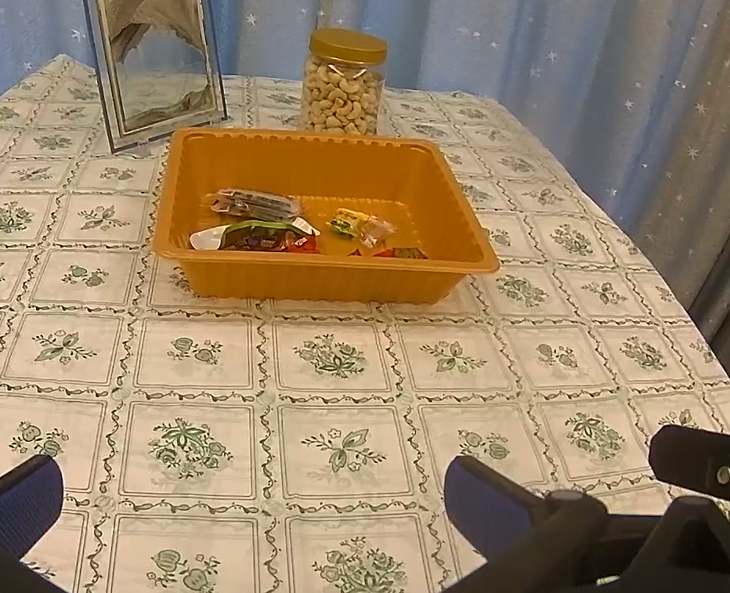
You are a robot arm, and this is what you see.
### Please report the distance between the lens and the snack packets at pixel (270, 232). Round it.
20 in

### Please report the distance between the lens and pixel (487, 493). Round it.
5 in

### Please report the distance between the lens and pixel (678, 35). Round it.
39 in

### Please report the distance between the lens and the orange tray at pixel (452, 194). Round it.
21 in

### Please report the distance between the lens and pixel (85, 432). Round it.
13 in

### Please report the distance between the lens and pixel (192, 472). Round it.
13 in

